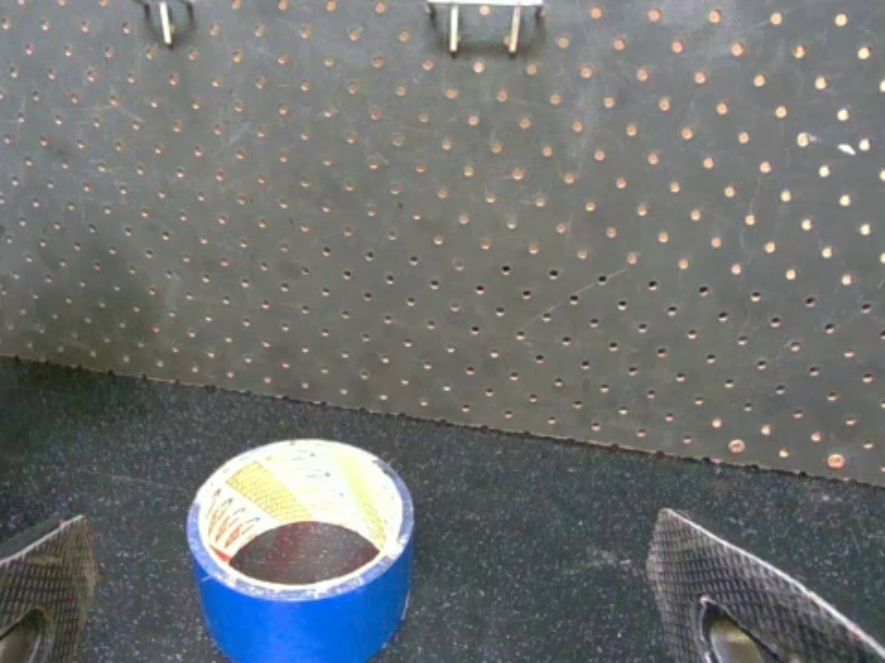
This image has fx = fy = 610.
You're trying to reach the tape at x=305, y=551. Move left or right? left
how far ahead of the gripper tips is the tape at x=305, y=551 along its axis
[m] 0.134 meters
The tape at x=305, y=551 relative to the end effector axis, up/down, as seen from the wrist camera? [m] down by 0.156 meters
